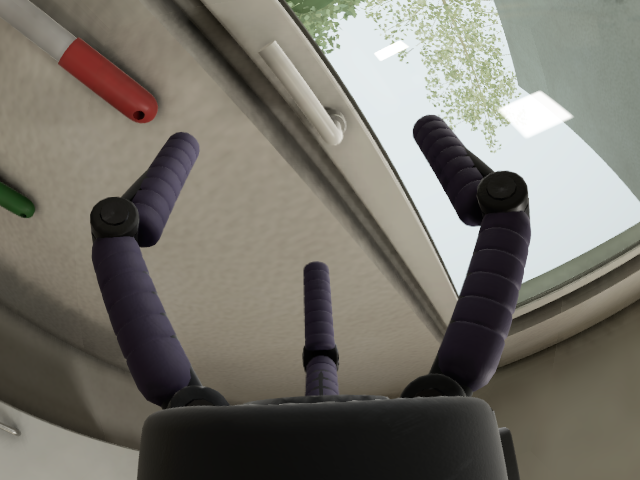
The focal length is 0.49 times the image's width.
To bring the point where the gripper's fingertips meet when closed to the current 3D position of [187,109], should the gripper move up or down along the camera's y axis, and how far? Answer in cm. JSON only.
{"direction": "up", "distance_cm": 9.2}

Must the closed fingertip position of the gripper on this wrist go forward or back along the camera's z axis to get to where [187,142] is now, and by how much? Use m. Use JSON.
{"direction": "back", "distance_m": 0.027}

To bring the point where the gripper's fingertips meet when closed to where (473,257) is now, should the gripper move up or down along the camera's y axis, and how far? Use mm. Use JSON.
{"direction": "down", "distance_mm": 24}

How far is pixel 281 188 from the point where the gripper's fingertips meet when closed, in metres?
0.185

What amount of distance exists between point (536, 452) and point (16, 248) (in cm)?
140.2

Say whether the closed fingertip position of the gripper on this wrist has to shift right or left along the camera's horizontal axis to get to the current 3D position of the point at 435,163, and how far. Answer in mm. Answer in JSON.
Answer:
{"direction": "right", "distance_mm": 41}

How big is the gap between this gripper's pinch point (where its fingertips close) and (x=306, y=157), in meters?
0.224

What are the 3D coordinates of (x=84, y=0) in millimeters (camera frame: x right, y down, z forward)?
(-187, -190, 144)

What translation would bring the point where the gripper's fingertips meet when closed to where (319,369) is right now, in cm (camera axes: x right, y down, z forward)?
(0.4, 7.5, -0.4)

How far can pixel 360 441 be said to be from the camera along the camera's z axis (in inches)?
1.27

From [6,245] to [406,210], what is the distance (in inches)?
25.54

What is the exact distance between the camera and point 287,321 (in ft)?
1.695

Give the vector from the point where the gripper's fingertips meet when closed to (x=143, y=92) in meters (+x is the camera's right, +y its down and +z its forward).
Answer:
(-0.139, -0.100, 0.077)

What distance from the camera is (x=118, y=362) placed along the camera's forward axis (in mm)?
717

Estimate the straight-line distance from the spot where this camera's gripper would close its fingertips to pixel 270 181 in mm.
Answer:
181

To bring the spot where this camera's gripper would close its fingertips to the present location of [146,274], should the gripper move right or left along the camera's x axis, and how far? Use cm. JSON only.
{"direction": "left", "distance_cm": 3.8}

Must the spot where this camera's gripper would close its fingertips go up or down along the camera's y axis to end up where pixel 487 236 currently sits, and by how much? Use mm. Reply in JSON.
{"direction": "down", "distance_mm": 19}

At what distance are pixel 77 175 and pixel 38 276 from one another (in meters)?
0.316

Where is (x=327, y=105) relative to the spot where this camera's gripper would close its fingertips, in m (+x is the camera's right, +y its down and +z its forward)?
(0.011, -0.106, 0.145)

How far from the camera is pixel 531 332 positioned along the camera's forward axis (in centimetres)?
68.1
